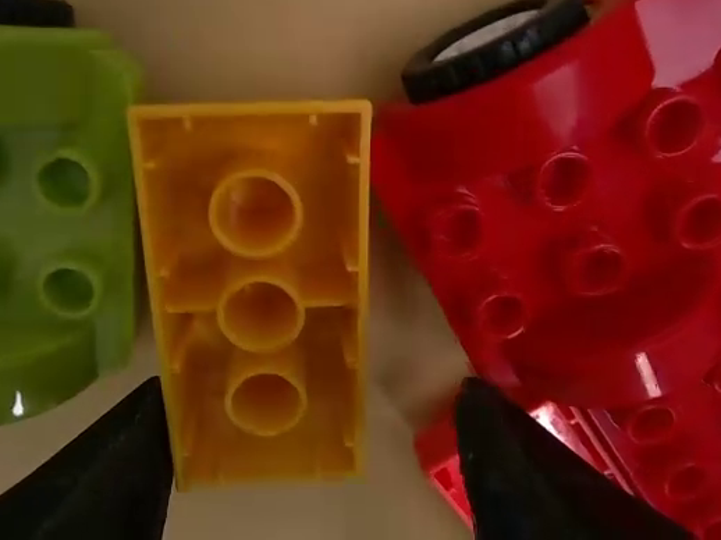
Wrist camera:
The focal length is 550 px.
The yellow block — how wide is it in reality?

Approximately 3 cm.

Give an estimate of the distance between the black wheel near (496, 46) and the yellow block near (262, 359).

It's about 6 cm.

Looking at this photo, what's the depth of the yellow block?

Its depth is about 9 cm.

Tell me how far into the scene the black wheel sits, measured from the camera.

Approximately 7 cm.

